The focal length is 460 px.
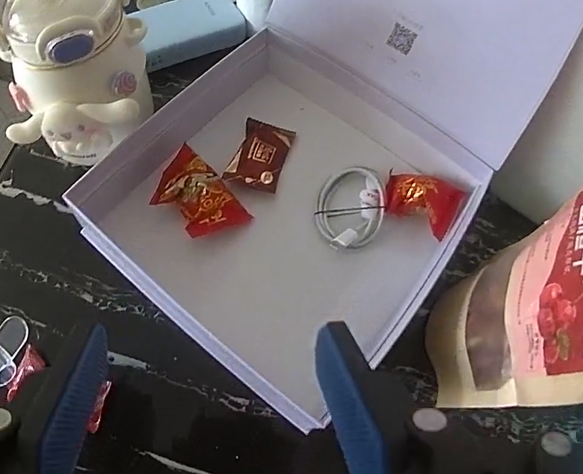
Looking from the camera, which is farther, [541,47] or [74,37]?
[541,47]

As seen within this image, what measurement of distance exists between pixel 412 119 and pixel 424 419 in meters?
0.285

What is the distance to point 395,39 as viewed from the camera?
1.004ft

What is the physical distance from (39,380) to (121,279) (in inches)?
9.39

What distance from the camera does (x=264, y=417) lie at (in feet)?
0.930

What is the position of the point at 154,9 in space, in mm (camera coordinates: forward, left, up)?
(390, 126, 220)

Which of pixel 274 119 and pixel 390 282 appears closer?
pixel 390 282

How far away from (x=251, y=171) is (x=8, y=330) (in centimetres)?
21.5

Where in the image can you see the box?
(400, 312)

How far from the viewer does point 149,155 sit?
0.325 m

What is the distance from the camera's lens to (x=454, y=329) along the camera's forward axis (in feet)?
0.919

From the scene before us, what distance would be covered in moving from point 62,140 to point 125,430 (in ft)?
0.650

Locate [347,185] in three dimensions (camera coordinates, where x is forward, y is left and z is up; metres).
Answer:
(0.354, -0.044, 0.040)

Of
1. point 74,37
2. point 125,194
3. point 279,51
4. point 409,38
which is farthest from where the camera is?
point 279,51

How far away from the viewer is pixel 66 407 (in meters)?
0.080

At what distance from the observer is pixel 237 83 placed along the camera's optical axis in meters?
0.367

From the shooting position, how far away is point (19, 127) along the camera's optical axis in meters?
0.261

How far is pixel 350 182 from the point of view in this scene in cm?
35.5
